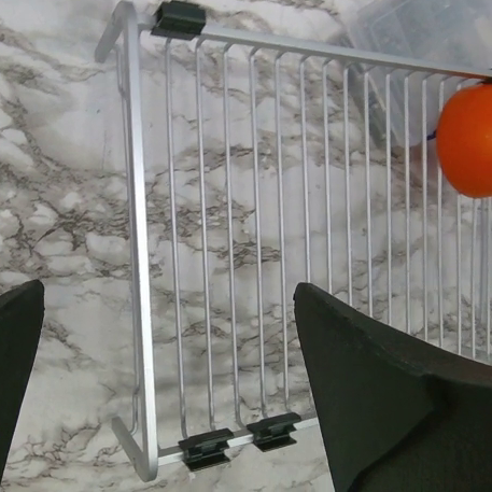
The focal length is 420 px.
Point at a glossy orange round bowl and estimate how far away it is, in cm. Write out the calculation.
Pixel: (481, 136)
Edge pixels: (482, 85), (482, 197)
Size in pixels = 197 - 85 = 112 px
Physical size ≈ 10.6 cm
Distance from the camera = focal length × physical size / size in pixels = 420 × 10.6 / 112 = 39.8 cm
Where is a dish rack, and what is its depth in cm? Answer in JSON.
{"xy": [266, 174], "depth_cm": 39.3}
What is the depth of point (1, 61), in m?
0.307
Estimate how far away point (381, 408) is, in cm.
8.4
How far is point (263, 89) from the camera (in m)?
0.391
